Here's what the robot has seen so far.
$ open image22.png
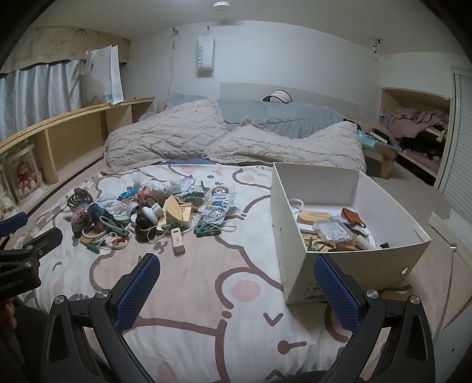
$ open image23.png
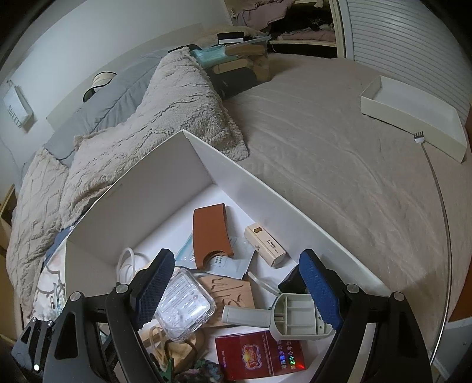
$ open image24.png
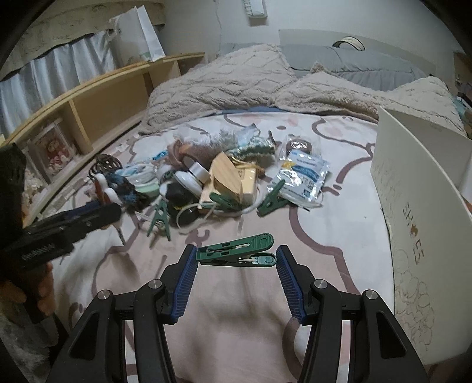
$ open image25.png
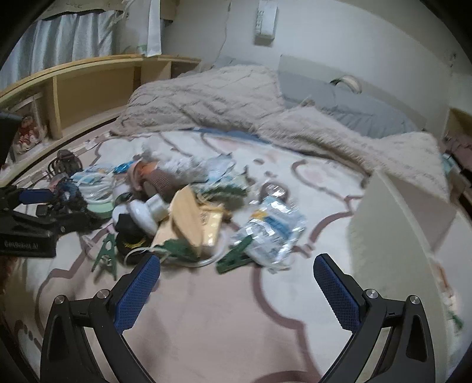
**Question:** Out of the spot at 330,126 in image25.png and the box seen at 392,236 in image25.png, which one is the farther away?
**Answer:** It's the spot at 330,126 in image25.png.

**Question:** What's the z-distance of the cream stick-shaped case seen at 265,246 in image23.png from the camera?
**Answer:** 201 mm from the camera.

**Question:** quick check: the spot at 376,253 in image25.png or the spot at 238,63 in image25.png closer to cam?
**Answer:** That's the spot at 376,253 in image25.png.

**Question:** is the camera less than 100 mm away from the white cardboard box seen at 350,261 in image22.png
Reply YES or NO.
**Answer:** NO

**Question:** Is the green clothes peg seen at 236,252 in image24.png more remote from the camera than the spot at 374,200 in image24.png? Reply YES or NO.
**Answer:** NO

